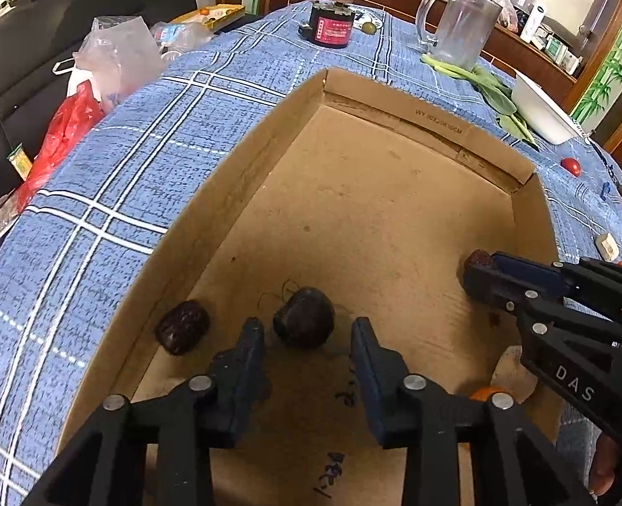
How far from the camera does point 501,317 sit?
0.519 ft

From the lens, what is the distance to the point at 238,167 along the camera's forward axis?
0.147 metres

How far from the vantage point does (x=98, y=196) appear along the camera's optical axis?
0.146m

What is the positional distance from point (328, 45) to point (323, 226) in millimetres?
293

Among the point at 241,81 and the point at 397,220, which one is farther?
the point at 241,81

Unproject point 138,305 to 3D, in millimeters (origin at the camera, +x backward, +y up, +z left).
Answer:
(-102, -21, 68)

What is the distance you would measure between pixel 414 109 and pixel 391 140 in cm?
3.3

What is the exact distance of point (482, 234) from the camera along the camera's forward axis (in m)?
0.191

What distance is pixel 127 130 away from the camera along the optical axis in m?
0.176

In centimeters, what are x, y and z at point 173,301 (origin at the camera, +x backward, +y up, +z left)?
(-12.4, -2.2, 6.3)

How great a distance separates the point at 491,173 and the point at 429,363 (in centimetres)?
18.0

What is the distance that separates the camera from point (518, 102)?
316 mm

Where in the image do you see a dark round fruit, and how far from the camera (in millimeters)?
(305,316), 120 millimeters

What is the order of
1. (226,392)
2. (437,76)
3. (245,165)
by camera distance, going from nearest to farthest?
(226,392), (245,165), (437,76)

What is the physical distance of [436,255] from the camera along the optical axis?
6.78 inches

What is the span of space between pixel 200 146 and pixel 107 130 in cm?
8.2

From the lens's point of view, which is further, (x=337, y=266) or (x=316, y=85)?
(x=316, y=85)

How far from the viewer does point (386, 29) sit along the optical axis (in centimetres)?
40.2
